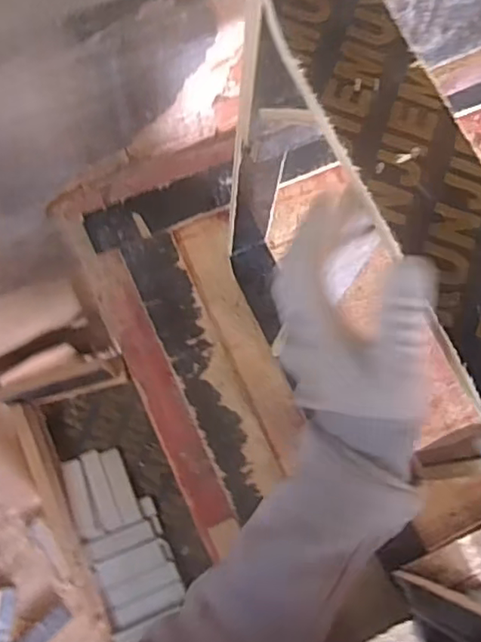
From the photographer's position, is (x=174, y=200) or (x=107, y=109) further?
(x=174, y=200)

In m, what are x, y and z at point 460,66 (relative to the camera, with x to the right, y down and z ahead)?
(0.246, -0.284, 0.666)

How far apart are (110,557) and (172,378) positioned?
0.268 m

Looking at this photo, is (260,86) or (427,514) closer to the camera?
(260,86)

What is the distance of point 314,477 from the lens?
0.338 metres

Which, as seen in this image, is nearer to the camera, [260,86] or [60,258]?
[260,86]

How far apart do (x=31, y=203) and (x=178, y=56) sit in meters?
0.324

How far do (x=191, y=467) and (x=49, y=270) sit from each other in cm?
50.8

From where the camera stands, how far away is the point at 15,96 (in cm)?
70.1

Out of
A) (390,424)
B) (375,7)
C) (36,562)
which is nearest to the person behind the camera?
(390,424)

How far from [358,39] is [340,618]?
70.0 cm

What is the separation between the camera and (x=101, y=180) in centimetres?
96.9

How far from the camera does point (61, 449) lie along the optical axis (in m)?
0.892

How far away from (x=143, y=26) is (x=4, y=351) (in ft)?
2.893

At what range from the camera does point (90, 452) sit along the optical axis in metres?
0.859

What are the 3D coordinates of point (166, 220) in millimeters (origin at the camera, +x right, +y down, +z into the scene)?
(-118, -160, 937)

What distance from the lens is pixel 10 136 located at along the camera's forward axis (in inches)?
29.94

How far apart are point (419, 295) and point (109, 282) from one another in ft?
2.166

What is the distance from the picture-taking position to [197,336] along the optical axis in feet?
2.925

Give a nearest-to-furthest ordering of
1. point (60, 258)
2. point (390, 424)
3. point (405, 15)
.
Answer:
point (390, 424) < point (405, 15) < point (60, 258)

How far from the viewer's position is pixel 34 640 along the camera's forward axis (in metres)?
1.307

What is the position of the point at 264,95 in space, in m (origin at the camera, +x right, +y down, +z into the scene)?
(0.023, -0.212, 0.561)

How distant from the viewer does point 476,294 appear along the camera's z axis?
37.0 cm
